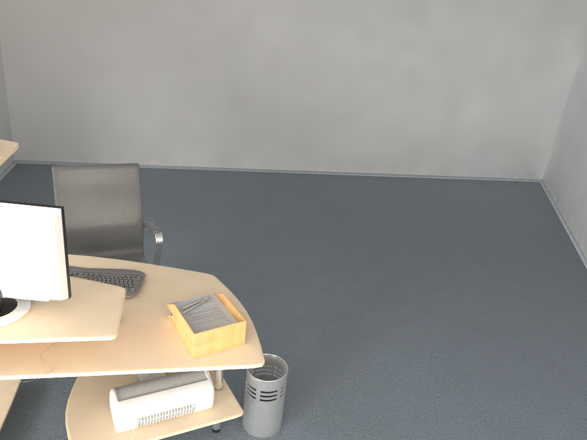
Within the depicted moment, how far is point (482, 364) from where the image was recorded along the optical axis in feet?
10.9

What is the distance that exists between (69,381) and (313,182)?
405cm

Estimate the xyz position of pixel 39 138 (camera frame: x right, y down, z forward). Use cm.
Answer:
(-292, -93, 585)

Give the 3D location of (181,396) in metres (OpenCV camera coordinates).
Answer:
(-0.49, 0.78, 2.24)

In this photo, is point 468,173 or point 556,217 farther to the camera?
point 468,173

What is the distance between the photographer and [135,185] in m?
3.10

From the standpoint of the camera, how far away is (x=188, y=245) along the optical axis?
445 centimetres

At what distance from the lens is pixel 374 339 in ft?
11.4

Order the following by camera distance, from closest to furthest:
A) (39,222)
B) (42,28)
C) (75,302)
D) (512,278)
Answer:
(39,222)
(75,302)
(512,278)
(42,28)

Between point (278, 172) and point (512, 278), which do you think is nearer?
point (512, 278)

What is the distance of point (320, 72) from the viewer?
614 cm

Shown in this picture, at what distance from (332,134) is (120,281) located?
14.8ft

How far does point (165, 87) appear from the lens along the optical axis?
232 inches

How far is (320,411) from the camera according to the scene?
280 cm

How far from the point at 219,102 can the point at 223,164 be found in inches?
30.5

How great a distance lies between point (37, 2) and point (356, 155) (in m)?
4.02

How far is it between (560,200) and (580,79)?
1.61 meters

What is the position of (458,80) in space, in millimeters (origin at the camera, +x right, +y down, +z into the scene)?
(2111, -1788, 6511)

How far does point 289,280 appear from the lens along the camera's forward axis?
4069 millimetres

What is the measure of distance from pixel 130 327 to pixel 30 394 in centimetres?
103

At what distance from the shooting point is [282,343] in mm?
3319

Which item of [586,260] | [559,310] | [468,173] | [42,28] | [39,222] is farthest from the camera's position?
[468,173]

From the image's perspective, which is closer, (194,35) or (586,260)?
(586,260)
